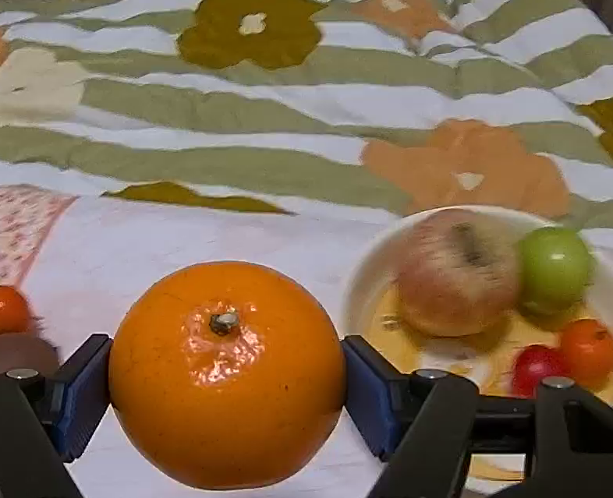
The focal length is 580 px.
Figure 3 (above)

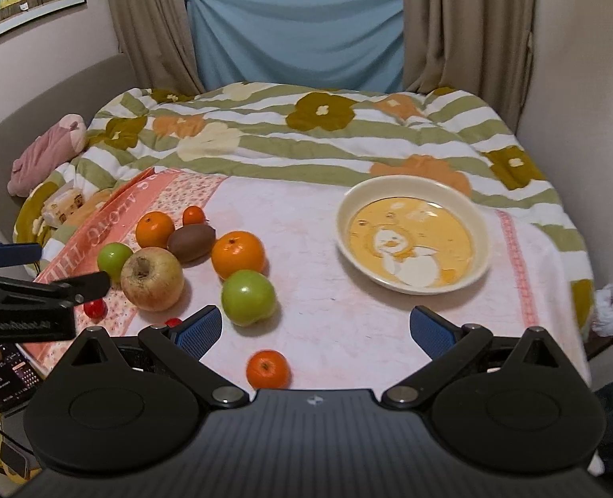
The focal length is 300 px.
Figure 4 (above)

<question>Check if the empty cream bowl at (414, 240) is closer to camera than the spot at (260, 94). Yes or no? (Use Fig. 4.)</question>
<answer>yes</answer>
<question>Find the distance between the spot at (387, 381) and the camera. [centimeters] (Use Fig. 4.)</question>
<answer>about 24.6 cm</answer>
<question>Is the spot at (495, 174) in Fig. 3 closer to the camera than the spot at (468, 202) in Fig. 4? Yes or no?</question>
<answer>no</answer>
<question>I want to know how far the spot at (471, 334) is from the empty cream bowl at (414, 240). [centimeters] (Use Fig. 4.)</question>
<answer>about 28.9 cm</answer>
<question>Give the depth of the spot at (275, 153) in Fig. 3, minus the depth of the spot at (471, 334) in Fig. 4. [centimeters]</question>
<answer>66.8 cm</answer>
